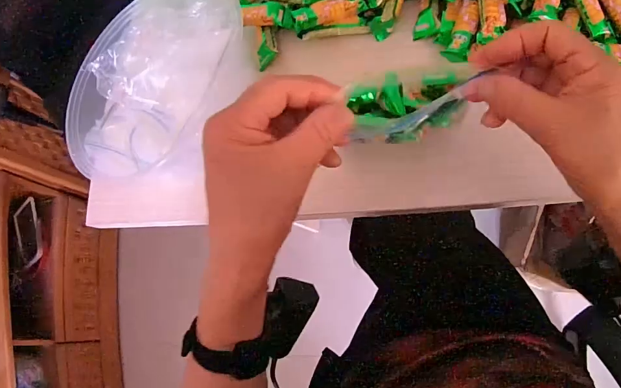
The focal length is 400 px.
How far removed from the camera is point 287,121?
243mm

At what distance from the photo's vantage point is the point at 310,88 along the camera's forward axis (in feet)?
0.738

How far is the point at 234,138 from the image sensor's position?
0.212 m

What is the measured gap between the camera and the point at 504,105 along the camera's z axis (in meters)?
0.193

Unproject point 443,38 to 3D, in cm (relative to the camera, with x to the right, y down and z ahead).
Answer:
(12.9, -15.4, 35.6)

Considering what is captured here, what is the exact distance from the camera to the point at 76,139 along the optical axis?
0.375m

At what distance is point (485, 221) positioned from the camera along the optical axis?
3.104 ft

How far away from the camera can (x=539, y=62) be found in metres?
0.200

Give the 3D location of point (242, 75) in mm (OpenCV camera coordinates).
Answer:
(-74, -125, 406)

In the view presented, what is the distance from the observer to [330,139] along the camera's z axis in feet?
0.746

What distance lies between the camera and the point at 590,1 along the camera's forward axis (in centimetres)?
26.4
